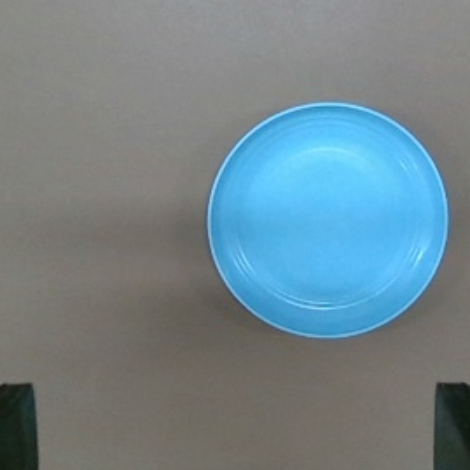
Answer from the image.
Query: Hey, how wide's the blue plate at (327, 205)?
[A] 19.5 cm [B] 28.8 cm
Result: A
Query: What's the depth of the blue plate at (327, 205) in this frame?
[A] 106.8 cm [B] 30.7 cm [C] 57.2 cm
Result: C
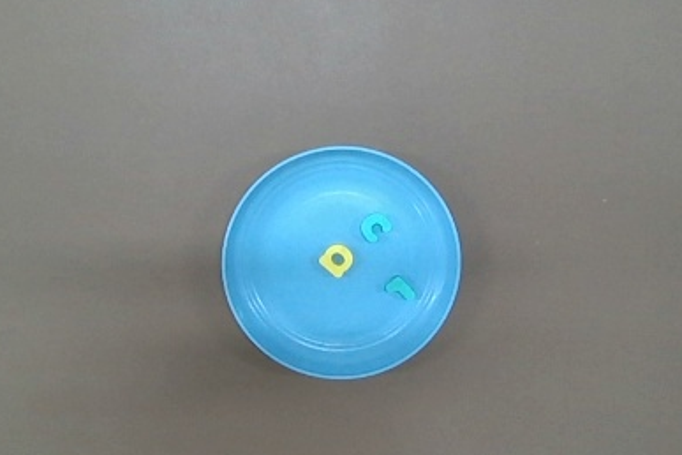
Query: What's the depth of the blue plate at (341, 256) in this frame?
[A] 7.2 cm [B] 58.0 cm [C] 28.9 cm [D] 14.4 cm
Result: B
